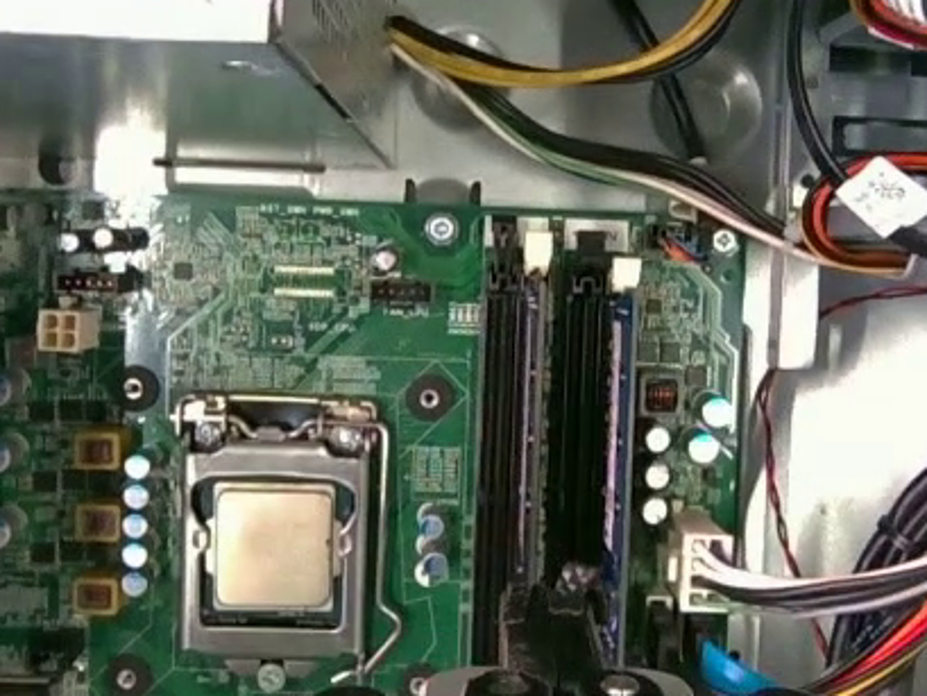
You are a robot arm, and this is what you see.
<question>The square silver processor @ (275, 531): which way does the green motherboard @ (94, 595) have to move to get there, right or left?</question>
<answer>Right</answer>
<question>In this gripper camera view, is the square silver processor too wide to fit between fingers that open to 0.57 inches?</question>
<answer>Yes</answer>
